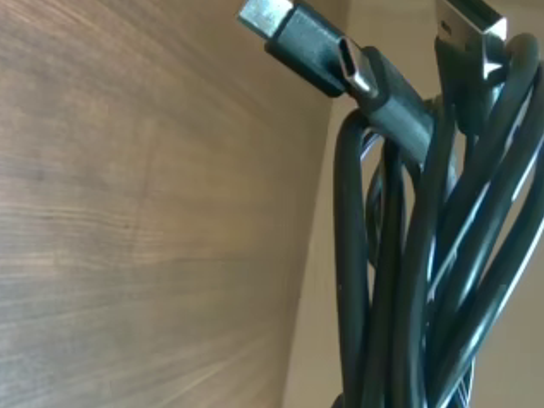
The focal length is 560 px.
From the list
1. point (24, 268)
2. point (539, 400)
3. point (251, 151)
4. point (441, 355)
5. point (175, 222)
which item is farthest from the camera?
point (539, 400)

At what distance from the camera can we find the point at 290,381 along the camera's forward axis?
85.0 cm

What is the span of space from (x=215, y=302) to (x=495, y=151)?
1.558ft

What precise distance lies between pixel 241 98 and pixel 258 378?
362 mm

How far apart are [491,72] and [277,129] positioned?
1.756 ft

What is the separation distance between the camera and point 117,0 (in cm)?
33.7

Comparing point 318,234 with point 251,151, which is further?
point 318,234

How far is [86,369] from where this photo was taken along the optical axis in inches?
14.43

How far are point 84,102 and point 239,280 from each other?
303mm

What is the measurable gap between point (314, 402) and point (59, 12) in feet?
2.271

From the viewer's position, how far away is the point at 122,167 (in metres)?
0.369

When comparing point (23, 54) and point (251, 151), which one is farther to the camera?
point (251, 151)

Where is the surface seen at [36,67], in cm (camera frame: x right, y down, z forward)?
(-10.8, -6.4, 29.1)

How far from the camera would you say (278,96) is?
61.3 centimetres

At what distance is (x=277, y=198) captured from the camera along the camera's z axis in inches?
26.03

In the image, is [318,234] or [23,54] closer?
[23,54]

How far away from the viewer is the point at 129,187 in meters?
0.378

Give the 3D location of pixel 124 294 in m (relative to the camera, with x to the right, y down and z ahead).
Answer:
(-0.095, 0.060, 0.391)

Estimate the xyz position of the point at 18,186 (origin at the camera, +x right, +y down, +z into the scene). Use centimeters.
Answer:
(-11.8, -0.8, 29.2)

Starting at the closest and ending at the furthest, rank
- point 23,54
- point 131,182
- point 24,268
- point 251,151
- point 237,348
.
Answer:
1. point 23,54
2. point 24,268
3. point 131,182
4. point 251,151
5. point 237,348

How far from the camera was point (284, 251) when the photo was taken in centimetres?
71.8

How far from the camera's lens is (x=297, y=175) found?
0.722m

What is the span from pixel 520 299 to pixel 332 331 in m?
0.285
